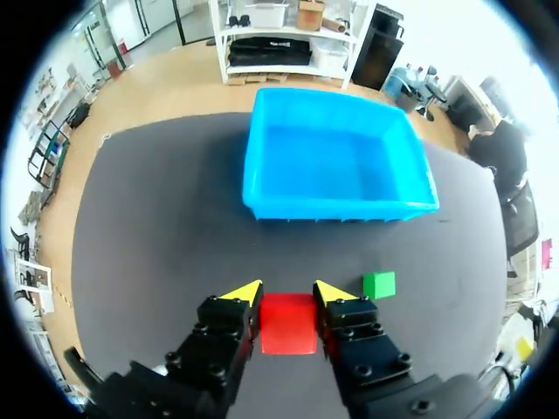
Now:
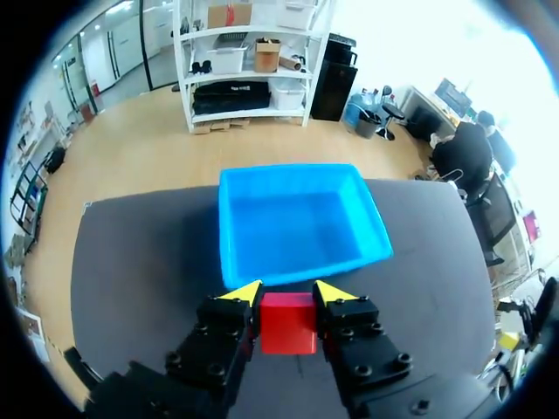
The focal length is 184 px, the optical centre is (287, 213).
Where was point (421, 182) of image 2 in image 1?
[462, 159]
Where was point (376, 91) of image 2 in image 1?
[421, 69]
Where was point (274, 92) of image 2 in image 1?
[315, 52]
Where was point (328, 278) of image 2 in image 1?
[361, 226]
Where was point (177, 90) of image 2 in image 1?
[212, 44]
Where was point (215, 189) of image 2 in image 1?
[248, 115]
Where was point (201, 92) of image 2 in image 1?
[238, 44]
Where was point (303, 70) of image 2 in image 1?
[347, 33]
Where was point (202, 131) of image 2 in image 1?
[236, 82]
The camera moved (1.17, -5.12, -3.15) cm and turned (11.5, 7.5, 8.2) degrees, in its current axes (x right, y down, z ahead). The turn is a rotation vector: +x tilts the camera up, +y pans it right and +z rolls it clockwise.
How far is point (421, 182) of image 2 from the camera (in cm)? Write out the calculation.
Same point in image 1: (462, 159)
Lens distortion: too large to triangulate
Estimated depth ≈ 43.3 cm
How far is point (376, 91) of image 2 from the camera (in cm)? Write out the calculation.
Same point in image 1: (421, 69)
Lens distortion: too large to triangulate
Estimated depth ≈ 154.5 cm
